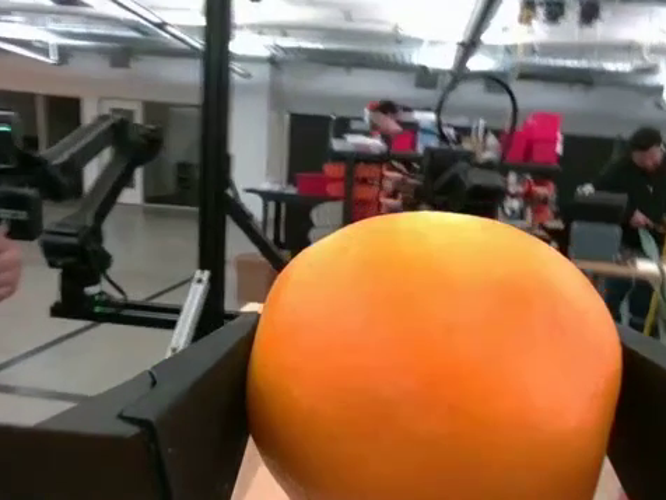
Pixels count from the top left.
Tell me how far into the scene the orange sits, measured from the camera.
6.9 centimeters

